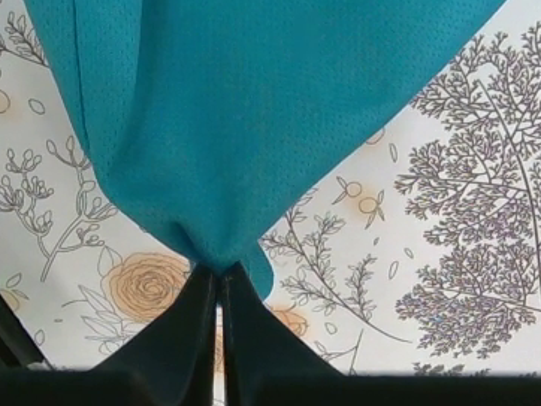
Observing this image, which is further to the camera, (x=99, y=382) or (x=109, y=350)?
(x=109, y=350)

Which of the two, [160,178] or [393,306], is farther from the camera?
[393,306]

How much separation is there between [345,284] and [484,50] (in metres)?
0.104

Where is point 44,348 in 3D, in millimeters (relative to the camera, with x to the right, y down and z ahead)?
(-103, 66, 260)

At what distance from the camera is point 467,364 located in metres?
0.269

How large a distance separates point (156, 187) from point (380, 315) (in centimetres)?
13.4

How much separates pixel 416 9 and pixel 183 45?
66 millimetres

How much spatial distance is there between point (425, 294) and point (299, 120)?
0.113 m

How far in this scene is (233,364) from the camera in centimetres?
7.8

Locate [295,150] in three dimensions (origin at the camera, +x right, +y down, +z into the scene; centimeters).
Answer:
(0.7, -1.5, 16.5)

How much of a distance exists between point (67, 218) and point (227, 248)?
10.6cm

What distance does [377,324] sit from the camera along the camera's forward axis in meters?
0.254

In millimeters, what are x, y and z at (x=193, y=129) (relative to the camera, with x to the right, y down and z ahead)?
(-21, -21, 161)

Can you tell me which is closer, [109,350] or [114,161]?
[114,161]

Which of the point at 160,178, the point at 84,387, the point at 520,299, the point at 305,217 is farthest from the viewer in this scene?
the point at 520,299

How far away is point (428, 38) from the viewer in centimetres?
16.9

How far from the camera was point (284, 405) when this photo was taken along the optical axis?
0.034 metres

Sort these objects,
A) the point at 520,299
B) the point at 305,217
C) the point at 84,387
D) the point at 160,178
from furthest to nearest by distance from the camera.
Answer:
the point at 520,299, the point at 305,217, the point at 160,178, the point at 84,387

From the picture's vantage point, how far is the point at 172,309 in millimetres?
101

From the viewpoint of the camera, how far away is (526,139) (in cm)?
20.7

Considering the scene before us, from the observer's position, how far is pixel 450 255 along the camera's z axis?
0.234m

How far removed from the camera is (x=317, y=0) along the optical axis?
168 mm
